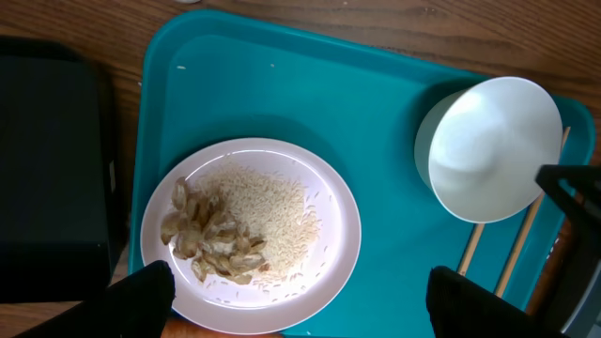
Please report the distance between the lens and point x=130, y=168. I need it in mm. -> 249
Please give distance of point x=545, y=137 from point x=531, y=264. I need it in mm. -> 157
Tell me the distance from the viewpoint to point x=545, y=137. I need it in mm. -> 252
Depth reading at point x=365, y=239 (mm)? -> 298
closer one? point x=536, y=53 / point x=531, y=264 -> point x=536, y=53
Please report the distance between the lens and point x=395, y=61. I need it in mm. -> 247
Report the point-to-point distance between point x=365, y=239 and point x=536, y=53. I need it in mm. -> 233
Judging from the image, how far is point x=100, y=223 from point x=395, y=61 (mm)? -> 280
